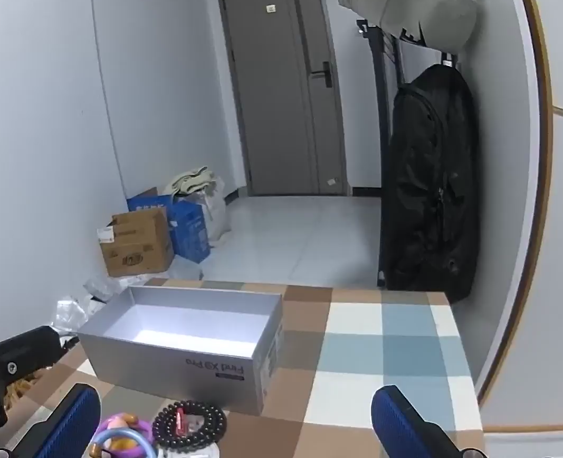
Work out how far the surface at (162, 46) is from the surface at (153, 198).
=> Approx. 1.04 m.
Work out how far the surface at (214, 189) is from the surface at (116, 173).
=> Approx. 0.53 m.
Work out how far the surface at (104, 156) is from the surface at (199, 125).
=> Approx. 0.96 m.
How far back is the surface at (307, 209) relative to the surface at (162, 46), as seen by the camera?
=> Approx. 0.64 m.
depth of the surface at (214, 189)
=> Approx. 1.69 m.
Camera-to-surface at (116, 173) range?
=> Approx. 1.34 m.
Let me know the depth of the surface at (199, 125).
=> Approx. 2.12 m.
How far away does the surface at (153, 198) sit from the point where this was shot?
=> Approx. 1.38 m.
